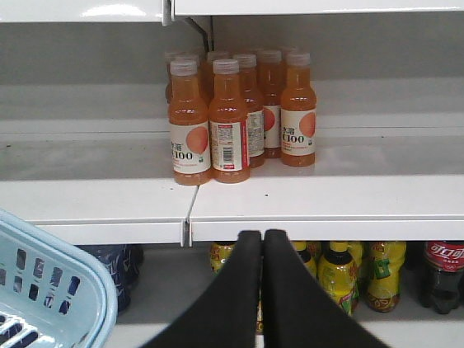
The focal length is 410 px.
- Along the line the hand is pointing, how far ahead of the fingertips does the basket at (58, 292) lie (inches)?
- Approximately 7.8 inches.
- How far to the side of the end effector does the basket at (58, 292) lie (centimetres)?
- Something like 17.8 centimetres left.
